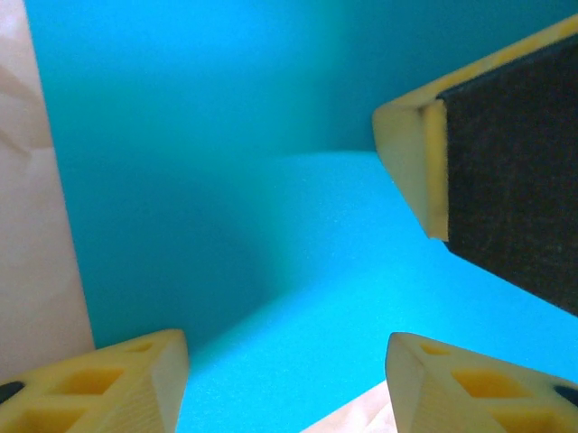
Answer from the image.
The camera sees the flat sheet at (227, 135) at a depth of 93 mm.
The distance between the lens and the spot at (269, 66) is 97 mm.
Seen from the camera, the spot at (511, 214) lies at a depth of 67 mm.
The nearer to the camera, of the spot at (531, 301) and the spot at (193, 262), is the spot at (193, 262).
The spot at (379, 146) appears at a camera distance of 108 mm.
